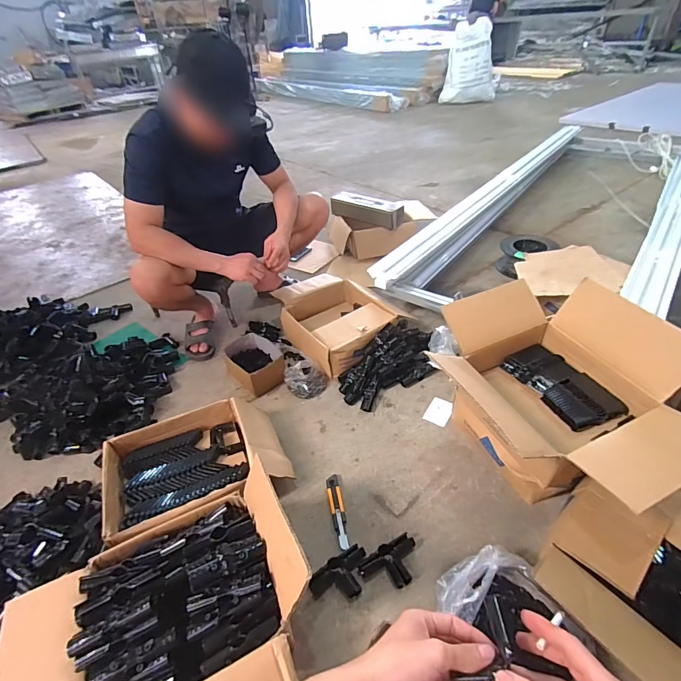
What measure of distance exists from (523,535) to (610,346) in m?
0.47

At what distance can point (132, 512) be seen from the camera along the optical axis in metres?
0.88

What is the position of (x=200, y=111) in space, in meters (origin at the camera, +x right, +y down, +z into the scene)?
(-0.376, -0.613, 1.058)

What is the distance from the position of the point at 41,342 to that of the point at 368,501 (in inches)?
50.63

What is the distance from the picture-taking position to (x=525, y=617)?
1.269 feet

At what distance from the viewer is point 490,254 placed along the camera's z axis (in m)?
1.78

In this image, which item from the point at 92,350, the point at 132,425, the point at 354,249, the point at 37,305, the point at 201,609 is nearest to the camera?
the point at 201,609

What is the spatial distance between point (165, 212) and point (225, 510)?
0.90 m

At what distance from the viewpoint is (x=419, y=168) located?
268.1 centimetres

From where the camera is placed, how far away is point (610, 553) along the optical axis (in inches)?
27.41

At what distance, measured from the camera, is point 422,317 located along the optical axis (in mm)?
1487

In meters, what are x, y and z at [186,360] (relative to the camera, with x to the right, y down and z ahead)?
(-0.554, 0.075, 1.388)

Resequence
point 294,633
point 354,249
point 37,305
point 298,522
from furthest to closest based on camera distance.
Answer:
point 354,249, point 37,305, point 298,522, point 294,633

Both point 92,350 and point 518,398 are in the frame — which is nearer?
point 518,398

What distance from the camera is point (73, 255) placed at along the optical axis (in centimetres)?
212.2

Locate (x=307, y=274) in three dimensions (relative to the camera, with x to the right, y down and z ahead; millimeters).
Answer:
(-160, -316, 1876)

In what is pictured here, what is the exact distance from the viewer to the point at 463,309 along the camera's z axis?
3.142 feet

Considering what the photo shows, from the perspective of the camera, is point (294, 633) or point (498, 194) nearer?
point (294, 633)

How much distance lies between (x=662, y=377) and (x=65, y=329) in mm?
1792

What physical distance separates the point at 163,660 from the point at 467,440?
2.665 ft

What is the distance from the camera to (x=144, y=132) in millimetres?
1076

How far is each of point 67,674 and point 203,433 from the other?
54.3 centimetres

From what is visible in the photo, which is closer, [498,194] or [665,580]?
[665,580]
